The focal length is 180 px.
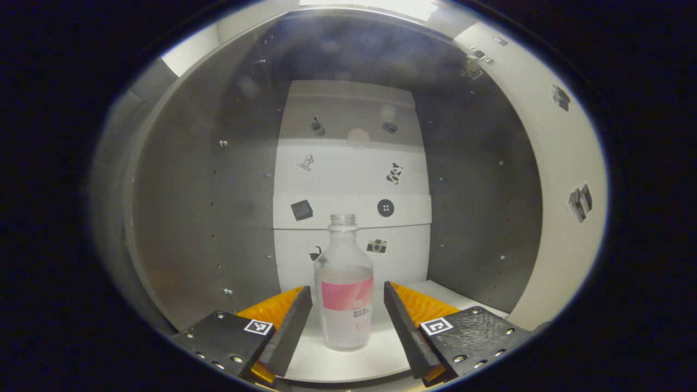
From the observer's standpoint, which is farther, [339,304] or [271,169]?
[271,169]

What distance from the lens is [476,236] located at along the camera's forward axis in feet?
0.314

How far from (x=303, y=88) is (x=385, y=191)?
15.0 cm

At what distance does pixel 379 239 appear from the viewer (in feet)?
0.466

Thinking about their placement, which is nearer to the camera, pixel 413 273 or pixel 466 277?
pixel 466 277

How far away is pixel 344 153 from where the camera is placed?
14.6 centimetres

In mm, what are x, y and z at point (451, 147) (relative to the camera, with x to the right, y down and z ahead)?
(86, -48, 120)

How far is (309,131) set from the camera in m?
0.143

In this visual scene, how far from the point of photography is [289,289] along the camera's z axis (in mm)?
127

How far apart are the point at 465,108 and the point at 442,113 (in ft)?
0.097

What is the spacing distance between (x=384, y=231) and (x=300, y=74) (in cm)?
20.1

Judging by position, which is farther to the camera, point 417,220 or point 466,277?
point 417,220

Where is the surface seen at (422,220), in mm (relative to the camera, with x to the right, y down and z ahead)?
(68, 23, 148)

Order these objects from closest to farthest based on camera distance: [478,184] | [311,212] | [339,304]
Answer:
1. [339,304]
2. [478,184]
3. [311,212]

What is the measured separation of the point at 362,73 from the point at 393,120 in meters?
0.071

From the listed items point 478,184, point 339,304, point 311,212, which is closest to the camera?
point 339,304

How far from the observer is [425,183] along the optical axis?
0.154 m

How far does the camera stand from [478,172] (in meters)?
0.095

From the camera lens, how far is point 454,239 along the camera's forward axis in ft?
0.387

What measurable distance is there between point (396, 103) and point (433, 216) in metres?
0.143

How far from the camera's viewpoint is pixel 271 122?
0.112 metres

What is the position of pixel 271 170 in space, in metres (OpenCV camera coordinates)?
(-0.060, -0.025, 0.125)

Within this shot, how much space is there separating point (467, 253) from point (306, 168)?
150 mm
